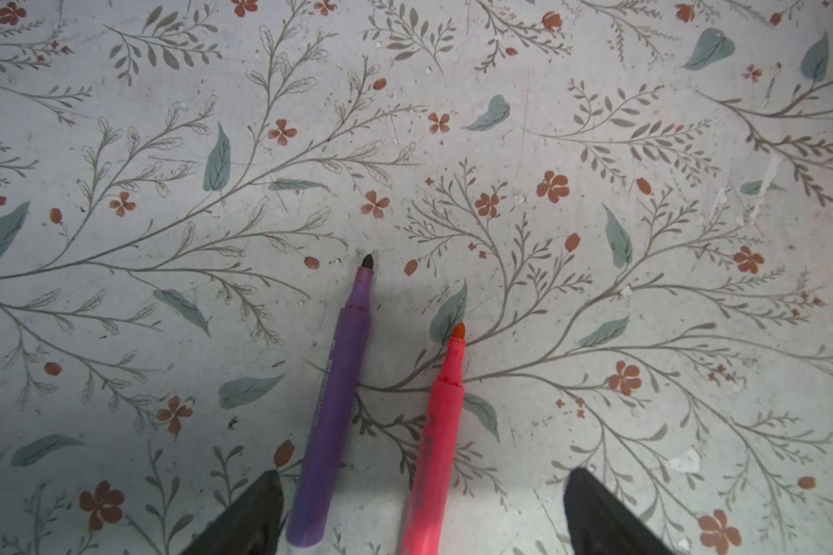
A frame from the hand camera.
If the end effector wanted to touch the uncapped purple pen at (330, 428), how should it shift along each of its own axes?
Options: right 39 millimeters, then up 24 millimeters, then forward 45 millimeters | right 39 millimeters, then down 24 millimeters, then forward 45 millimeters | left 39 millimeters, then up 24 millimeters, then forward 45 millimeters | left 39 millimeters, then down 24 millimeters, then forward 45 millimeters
left 39 millimeters, then down 24 millimeters, then forward 45 millimeters
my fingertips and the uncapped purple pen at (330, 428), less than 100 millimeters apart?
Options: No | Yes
Yes
